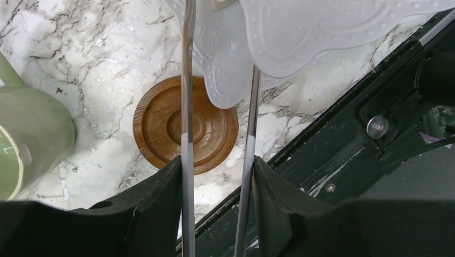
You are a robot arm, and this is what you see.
(1) If the white plate @ (296, 28) is the reference, is the round brown coaster @ (156, 120) farther from the camera or closer?
Solution: farther
(2) Which sideways direction is away from the round brown coaster @ (156, 120) for the gripper, left or right?
Solution: right
(3) Suppose the pale green mug @ (37, 126) doesn't move. Would the white plate @ (296, 28) have to travel farther from the camera or closer to the camera to reach it?
Solution: farther
(4) Given the white plate @ (296, 28), is the round brown coaster @ (156, 120) down or up from it in the picture?
Solution: down
(5) in this photo, which way does the white plate @ (296, 28) have to slide to end up at the round brown coaster @ (156, 120): right or left?
Solution: left
(6) Getting the pale green mug @ (37, 126) to the round brown coaster @ (156, 120) means moving it which way on screen, right or left?
Solution: right
